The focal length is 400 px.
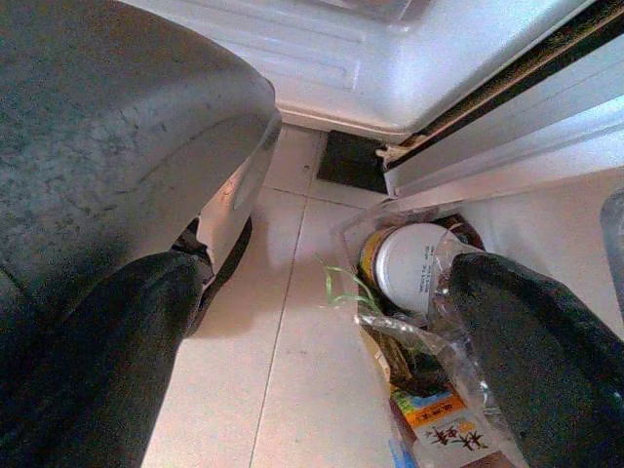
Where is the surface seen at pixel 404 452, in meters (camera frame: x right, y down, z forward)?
(0.079, 0.193, 0.339)

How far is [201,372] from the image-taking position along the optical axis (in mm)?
561

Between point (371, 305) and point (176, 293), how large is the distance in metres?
0.265

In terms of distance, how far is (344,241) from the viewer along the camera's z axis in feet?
1.389

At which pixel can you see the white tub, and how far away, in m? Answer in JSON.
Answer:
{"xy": [415, 268], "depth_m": 0.349}

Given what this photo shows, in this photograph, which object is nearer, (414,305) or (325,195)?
(414,305)

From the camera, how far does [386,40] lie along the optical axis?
1.463 ft

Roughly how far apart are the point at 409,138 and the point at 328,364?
0.333m

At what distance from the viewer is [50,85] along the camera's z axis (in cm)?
7.5

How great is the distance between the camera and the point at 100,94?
8.4cm

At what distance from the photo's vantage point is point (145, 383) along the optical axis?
0.235 feet

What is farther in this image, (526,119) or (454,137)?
(454,137)

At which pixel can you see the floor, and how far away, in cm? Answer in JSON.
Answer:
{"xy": [283, 342], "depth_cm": 57.1}

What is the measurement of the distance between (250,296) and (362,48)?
0.361 m

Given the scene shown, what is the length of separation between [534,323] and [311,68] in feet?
1.449

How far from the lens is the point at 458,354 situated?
0.301 metres

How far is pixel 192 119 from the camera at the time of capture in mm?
114

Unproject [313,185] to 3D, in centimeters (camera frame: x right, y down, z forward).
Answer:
(0.2, -6.4, 57.9)

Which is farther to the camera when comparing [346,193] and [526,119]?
[346,193]
